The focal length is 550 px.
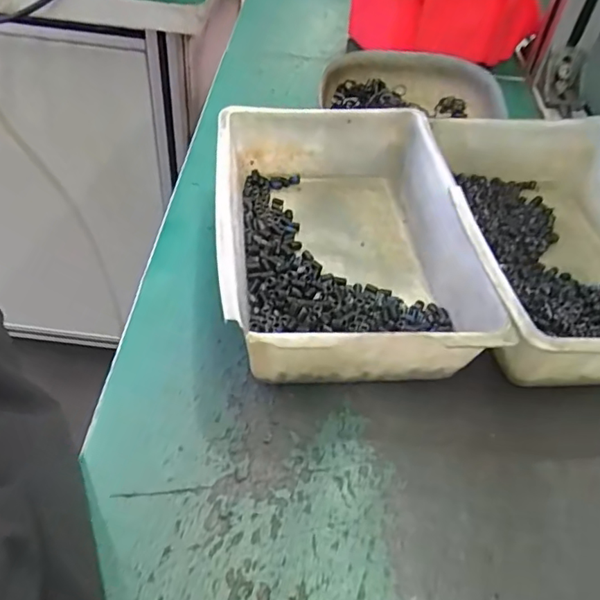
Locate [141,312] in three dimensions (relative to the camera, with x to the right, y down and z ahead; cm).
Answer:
(-9.2, 0.7, 32.2)

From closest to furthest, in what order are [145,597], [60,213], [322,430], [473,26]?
[145,597] → [322,430] → [473,26] → [60,213]

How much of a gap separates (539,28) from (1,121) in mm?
623

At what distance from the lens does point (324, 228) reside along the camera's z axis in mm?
376

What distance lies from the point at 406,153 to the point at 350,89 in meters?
0.140

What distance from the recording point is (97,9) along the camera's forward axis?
1.910 ft

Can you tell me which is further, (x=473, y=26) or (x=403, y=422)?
(x=473, y=26)

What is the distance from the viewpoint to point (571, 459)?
27.2 centimetres

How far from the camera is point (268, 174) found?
0.404 metres

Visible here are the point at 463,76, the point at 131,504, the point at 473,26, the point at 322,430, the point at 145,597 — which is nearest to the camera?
the point at 145,597

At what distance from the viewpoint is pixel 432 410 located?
0.288 metres

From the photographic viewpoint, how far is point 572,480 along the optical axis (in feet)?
0.871

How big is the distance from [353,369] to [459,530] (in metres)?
0.087

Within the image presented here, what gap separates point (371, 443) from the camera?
27.4 cm

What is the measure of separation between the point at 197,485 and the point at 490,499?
0.447 ft

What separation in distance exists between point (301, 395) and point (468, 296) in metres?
0.104

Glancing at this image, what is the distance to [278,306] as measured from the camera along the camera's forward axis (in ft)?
1.022

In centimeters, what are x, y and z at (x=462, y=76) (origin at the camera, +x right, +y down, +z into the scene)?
(13.8, -19.0, 47.0)

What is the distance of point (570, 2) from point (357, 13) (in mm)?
202

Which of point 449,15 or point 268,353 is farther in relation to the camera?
point 449,15

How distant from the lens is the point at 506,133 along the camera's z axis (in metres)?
0.384

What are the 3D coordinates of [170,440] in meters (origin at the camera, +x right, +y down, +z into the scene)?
(-0.063, 0.068, 0.268)

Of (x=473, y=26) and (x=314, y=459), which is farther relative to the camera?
(x=473, y=26)
